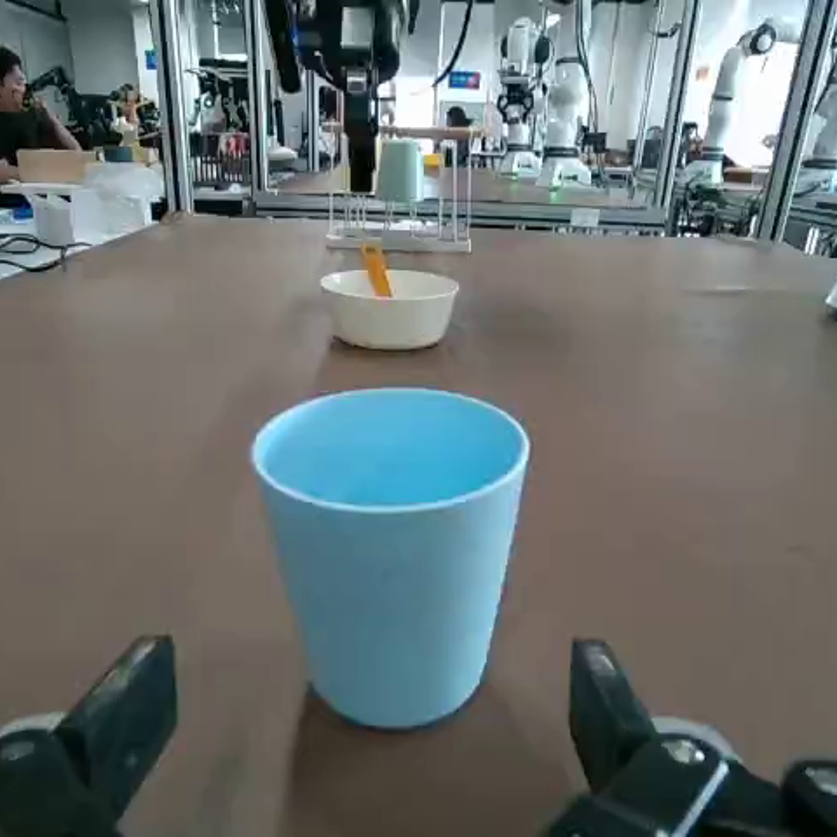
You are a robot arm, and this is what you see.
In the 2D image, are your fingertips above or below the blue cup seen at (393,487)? Below
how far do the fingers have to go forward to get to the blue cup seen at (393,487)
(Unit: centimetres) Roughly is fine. 8
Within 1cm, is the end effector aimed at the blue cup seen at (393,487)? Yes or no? No
